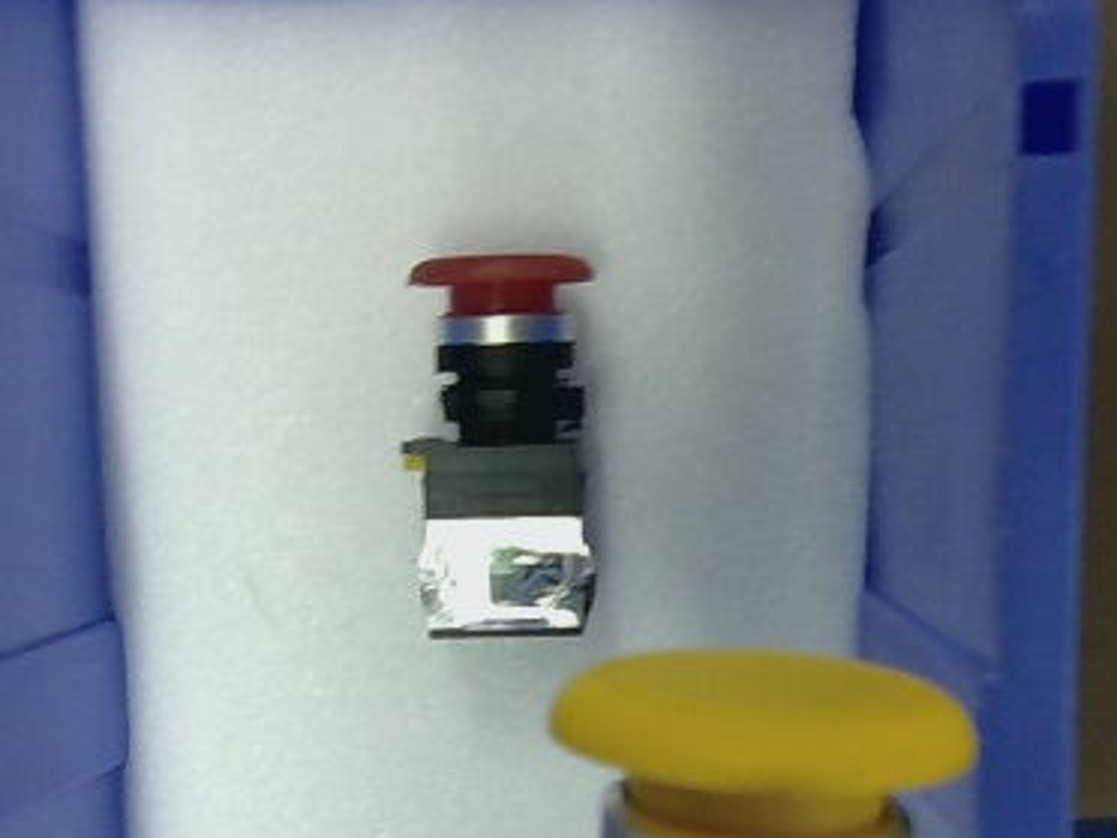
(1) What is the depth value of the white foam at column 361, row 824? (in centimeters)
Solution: 32.1 cm
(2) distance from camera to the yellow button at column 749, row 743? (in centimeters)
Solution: 13.7 cm
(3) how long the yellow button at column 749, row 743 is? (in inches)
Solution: 1.7 in
